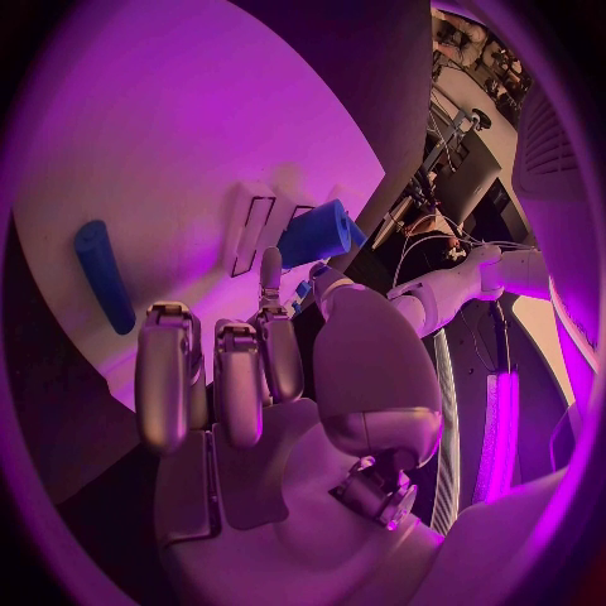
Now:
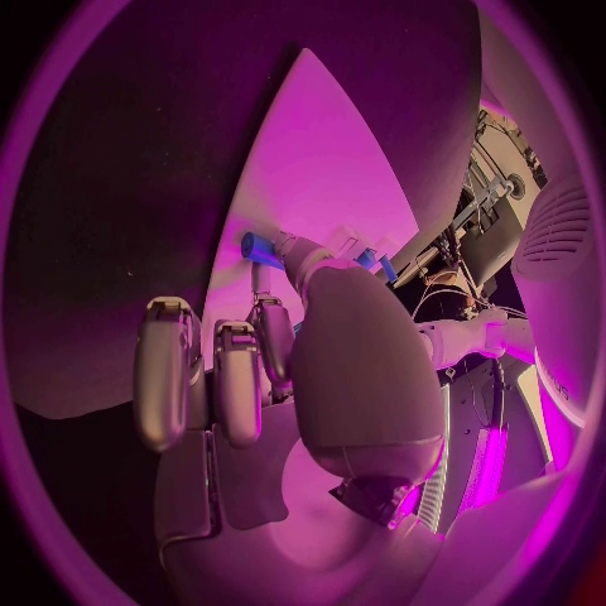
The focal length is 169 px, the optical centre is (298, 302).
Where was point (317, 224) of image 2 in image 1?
[180, 199]
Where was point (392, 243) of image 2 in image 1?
[350, 194]
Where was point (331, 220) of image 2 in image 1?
[207, 182]
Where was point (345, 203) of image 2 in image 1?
[220, 143]
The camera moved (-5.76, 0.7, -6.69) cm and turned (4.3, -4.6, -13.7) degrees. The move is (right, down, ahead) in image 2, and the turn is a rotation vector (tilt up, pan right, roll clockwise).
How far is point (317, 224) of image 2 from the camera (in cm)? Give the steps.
Match in image 1: (180, 199)
Lens distortion: too large to triangulate
Estimated depth ≈ 13.9 cm
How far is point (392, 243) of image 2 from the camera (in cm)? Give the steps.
Match in image 1: (350, 194)
Lens distortion: too large to triangulate
Estimated depth ≈ 26.9 cm
